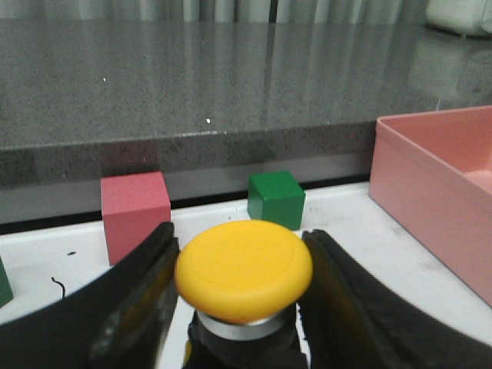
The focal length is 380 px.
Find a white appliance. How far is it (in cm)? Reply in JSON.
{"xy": [465, 17], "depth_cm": 97.5}
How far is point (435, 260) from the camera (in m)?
0.40
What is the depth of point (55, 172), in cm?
37.4
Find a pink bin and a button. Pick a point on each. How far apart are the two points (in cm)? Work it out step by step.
Pink bin: at (431, 174), depth ≈ 38.3 cm
Button: at (244, 269), depth ≈ 9.9 cm
Gap in the image plane ≈ 18.8 cm
Depth gap = 38.3 − 9.9 = 28.4 cm
Total distance = √(gap in the image plane² + depth gap²) = √(18.8² + 28.4²) = 34.1 cm
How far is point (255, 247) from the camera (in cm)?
10.7
